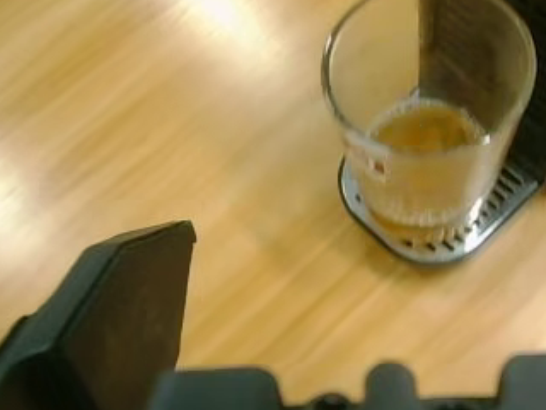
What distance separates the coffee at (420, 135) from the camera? roughly 24.4 cm
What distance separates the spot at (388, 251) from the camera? roughly 25.6 cm
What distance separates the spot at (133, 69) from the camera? roughly 34.8 cm
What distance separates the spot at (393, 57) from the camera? roughly 21.6 cm
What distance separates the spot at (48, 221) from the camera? roughly 31.3 cm
